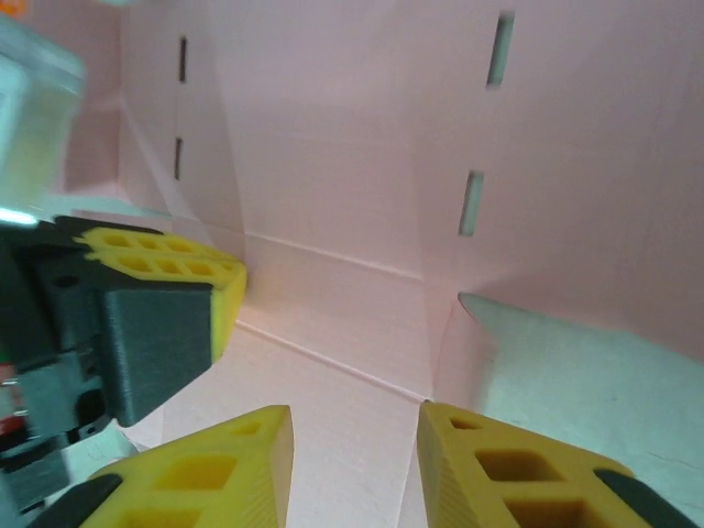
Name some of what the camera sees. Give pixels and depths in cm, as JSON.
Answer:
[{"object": "pink floor", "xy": [354, 430], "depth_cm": 16.6}]

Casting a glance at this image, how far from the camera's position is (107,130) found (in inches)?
9.27

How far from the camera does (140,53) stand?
0.722 feet

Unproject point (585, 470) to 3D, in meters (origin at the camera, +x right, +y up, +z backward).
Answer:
(0.035, -0.030, -0.063)

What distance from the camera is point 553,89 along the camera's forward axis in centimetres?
12.1

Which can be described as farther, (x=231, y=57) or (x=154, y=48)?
(x=154, y=48)

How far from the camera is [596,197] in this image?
0.117 m

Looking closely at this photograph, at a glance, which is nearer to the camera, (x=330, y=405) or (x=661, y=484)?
(x=661, y=484)

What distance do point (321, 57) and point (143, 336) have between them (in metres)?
0.117

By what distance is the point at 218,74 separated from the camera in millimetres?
191

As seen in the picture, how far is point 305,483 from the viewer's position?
0.598 feet

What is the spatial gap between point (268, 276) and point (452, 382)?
86mm

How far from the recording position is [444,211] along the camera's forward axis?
141 millimetres

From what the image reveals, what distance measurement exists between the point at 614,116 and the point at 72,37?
254 mm

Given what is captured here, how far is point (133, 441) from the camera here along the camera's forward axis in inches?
9.93

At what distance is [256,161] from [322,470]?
0.431ft

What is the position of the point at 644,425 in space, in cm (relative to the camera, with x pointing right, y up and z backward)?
(8.0, -4.3, -11.5)

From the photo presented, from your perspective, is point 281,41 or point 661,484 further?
point 281,41
